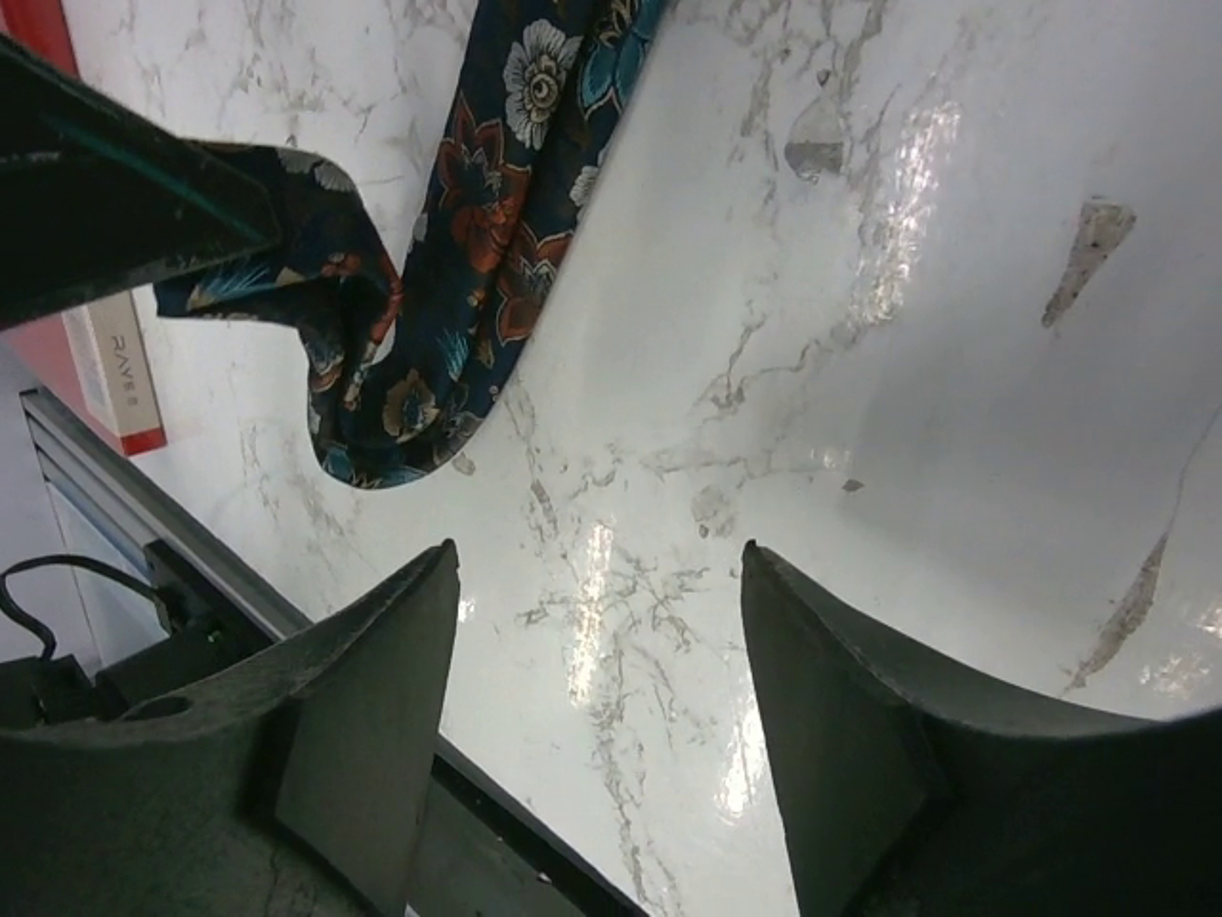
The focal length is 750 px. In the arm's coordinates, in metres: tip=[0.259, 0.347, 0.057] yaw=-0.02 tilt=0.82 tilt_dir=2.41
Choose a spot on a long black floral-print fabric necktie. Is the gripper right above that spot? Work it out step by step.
Long black floral-print fabric necktie: at (413, 352)
Going straight down, the gripper lands at: (714, 494)
Error right in the image ~ -0.098 m
Error up in the image ~ 0.024 m
Image right, in the arm's axes = (cos(yaw), sin(yaw)) = (cos(-0.02), sin(-0.02)) = (1.000, -0.020)
Image up, in the arm's axes = (-sin(yaw), cos(yaw)) = (0.020, 1.000)
Move = error right * image right + error up * image up = -0.098 * (1.000, -0.020) + 0.024 * (0.020, 1.000) = (-0.098, 0.026) m
Goal = tip + move = (0.259, 0.347) + (-0.098, 0.026) = (0.161, 0.373) m
Length of the move = sqrt((-0.098)**2 + 0.026**2) = 0.101 m
Lined up (within 0.02 m)? 0.101 >= 0.02, so no
